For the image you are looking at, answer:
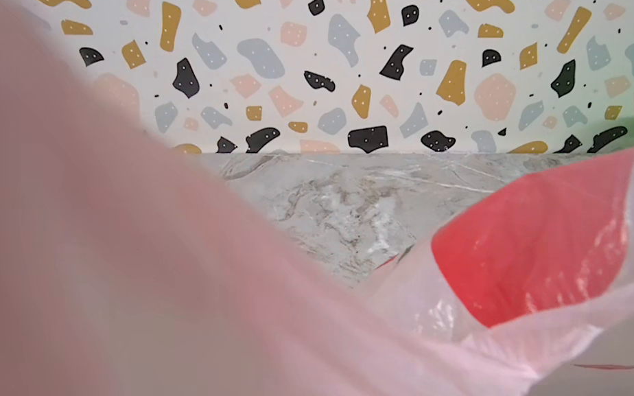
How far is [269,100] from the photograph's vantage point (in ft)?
2.109

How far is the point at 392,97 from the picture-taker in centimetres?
65.3

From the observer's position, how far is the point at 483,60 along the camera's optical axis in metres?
0.637

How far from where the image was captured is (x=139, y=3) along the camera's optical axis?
1.900 ft

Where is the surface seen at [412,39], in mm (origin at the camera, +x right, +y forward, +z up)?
(119, 620, 176)

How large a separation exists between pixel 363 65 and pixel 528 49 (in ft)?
0.702

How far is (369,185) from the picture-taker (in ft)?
1.875

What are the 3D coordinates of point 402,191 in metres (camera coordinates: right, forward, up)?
(0.103, 0.565, 0.002)

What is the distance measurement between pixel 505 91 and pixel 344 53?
226mm

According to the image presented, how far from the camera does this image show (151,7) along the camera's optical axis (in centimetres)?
58.3

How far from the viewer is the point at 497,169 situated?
613 millimetres

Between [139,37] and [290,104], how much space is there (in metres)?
0.194

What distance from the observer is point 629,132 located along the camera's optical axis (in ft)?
2.275

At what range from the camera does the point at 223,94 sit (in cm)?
63.4

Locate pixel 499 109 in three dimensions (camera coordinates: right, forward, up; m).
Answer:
(0.254, 0.668, 0.106)
